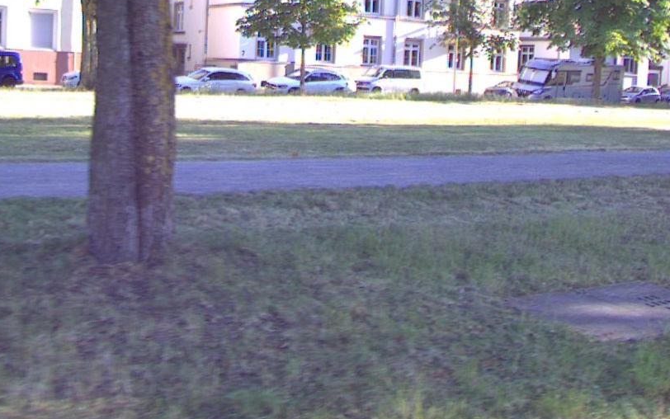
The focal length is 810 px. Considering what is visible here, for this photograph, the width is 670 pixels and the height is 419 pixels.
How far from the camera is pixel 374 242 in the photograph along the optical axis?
6266 mm

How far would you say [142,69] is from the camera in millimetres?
4877

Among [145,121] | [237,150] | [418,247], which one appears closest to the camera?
[145,121]

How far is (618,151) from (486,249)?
8.08m

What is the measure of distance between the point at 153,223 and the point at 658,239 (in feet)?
15.2

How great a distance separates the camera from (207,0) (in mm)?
50493

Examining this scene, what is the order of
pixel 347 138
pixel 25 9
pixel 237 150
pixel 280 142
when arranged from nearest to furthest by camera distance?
1. pixel 237 150
2. pixel 280 142
3. pixel 347 138
4. pixel 25 9

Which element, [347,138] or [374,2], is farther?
[374,2]

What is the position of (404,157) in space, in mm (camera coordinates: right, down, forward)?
(894, -664, 10941)

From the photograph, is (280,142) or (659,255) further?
(280,142)

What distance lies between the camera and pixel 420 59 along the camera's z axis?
57074 mm

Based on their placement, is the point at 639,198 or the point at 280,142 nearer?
the point at 639,198

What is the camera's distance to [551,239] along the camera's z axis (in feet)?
23.9

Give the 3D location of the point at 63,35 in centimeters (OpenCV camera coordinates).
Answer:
(-1461, -890, 4155)

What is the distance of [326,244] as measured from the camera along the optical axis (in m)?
6.08

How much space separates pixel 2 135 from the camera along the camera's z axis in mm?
11272

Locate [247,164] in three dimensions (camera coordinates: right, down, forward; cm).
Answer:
(-103, -50, 930)

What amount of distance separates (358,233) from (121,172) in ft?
7.19

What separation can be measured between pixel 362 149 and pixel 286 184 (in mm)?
3862

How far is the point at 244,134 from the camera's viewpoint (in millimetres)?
13767

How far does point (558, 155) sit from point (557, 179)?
2.67m

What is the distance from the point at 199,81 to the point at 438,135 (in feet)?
63.8

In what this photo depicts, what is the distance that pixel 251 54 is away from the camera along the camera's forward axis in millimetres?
48844
